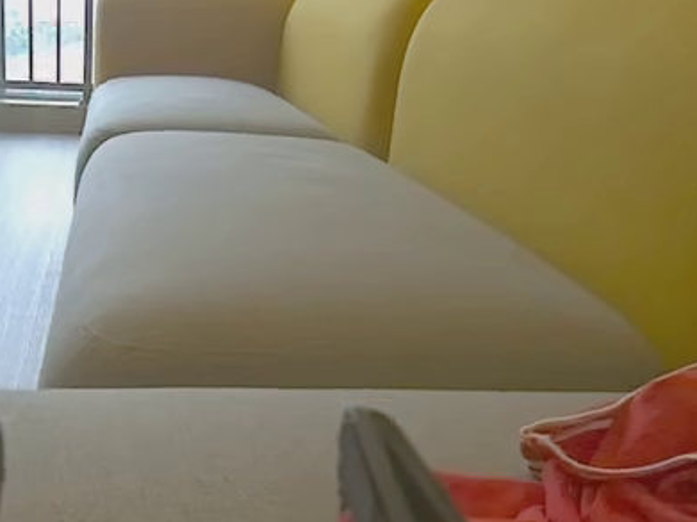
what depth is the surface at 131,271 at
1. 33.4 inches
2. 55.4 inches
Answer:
1.
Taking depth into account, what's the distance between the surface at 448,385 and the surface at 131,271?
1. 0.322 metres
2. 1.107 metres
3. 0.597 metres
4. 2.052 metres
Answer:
1.
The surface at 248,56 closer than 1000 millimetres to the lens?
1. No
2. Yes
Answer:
1.
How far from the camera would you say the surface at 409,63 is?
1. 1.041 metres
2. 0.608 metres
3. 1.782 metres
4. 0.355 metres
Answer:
3.
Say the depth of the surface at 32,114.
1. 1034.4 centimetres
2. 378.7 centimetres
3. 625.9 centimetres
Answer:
2.
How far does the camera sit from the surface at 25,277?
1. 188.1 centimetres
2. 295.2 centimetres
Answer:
1.
